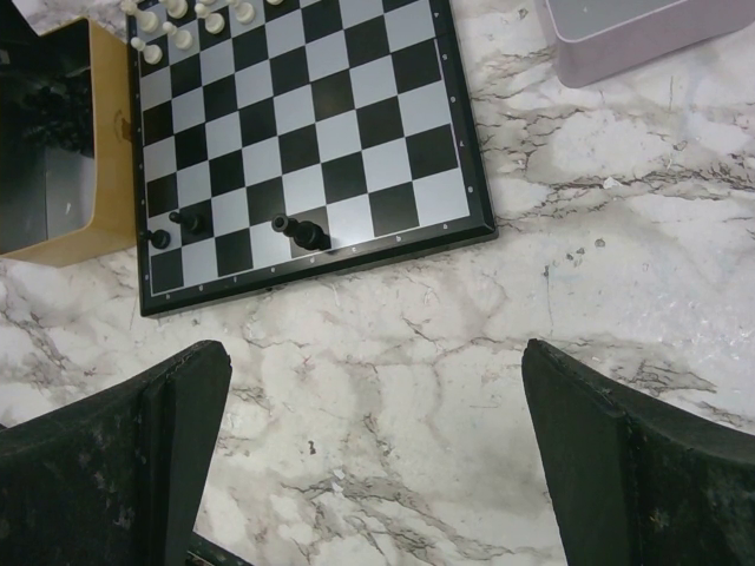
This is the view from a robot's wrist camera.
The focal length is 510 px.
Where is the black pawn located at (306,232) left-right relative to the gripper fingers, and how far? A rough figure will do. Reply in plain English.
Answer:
0.05 m to the left or so.
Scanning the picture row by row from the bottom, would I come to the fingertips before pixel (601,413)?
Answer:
No.
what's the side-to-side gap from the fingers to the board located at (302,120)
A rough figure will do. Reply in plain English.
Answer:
0.06 m to the left to line up with the board.
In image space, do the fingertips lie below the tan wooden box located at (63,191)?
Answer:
Yes.
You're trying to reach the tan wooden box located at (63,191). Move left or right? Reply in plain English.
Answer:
The tan wooden box? left.
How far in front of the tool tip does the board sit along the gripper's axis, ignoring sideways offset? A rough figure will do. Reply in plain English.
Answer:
The board: 0.25 m.
